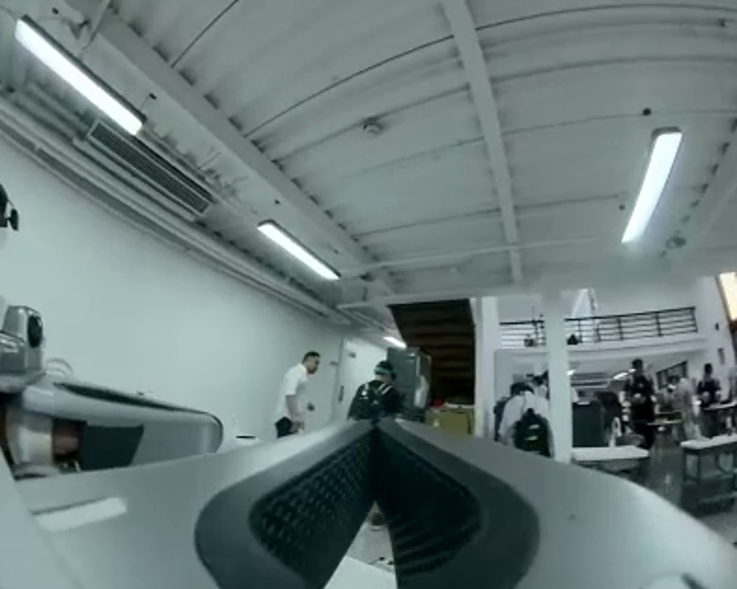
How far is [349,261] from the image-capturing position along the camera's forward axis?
343.1cm

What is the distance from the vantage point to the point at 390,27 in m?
1.16

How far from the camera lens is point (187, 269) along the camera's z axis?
2.85 m

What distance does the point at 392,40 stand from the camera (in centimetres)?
122.7

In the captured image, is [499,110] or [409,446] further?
[499,110]

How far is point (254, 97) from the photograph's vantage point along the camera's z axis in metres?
1.67

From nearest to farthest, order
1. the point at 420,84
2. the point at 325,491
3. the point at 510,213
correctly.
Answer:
the point at 325,491 → the point at 420,84 → the point at 510,213

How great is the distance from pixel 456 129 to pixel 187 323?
10.306 ft

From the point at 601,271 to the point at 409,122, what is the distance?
9.597ft

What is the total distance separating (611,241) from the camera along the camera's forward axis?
7.865 feet

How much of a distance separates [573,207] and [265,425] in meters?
4.33

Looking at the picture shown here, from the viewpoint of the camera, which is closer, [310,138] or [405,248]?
[310,138]

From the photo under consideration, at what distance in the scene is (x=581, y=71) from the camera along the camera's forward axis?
114.5cm

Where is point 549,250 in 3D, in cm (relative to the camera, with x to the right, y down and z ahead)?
(199.6, -47.6, 276.5)

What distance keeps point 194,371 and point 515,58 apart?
3.87 meters

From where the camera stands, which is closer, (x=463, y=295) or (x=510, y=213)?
(x=510, y=213)

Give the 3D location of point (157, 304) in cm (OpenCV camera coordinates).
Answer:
(-214.5, 11.8, 252.7)

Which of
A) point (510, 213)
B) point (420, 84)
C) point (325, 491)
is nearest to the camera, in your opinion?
point (325, 491)

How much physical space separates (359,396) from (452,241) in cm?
183.9

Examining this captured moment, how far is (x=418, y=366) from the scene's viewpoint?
3712 mm

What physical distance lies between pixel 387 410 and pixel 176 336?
2293mm

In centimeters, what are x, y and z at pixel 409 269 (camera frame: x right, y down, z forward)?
(53.2, -32.7, 363.0)

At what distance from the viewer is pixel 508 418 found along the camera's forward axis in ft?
6.92
